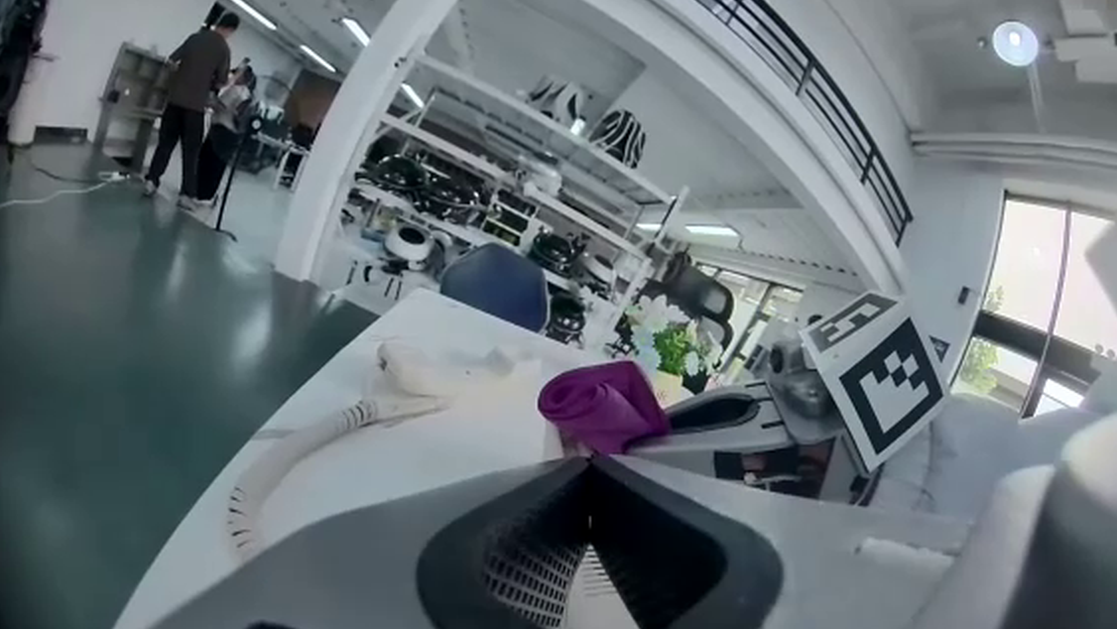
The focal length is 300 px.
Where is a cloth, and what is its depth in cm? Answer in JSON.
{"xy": [598, 407], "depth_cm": 18.6}
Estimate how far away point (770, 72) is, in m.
1.61
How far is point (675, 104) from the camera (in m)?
2.26
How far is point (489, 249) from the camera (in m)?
1.15
